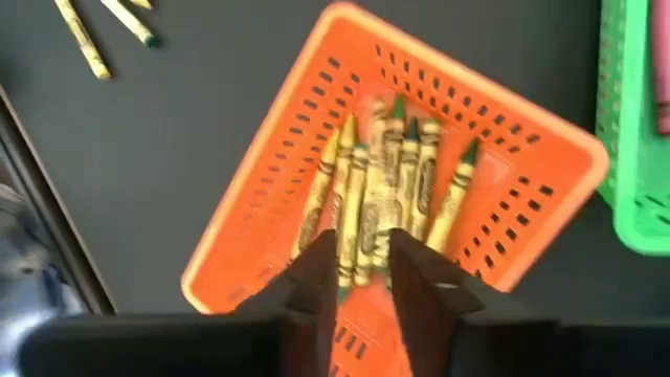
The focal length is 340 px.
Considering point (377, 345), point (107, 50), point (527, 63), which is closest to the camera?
point (527, 63)

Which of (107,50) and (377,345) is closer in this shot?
(377,345)

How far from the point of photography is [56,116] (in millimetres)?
271

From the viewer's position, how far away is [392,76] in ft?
0.531

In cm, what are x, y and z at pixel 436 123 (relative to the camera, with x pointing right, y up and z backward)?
(5.2, 3.2, -17.2)

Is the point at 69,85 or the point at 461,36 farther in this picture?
the point at 69,85

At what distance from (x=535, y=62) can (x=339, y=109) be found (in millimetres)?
96

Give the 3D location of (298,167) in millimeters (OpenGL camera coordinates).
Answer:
(-19, 10, -182)

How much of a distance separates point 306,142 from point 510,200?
10.0cm

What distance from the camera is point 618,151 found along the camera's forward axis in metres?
0.107

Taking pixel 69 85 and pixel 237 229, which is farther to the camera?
pixel 69 85

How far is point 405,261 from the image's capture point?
8.4 centimetres

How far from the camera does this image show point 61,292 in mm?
279

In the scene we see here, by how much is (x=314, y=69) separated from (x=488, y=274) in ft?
0.354

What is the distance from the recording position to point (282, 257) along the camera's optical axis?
21.1 centimetres

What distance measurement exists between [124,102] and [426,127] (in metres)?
0.215

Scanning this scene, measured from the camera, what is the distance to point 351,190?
0.604 ft

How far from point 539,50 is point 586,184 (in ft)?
0.268

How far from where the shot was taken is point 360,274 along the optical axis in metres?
0.187

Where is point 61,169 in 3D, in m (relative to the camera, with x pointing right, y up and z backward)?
(-0.223, 0.014, -0.275)

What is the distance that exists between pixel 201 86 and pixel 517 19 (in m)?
0.185

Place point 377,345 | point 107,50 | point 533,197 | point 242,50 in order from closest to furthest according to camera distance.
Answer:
1. point 533,197
2. point 377,345
3. point 242,50
4. point 107,50

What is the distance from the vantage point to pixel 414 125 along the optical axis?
0.173m
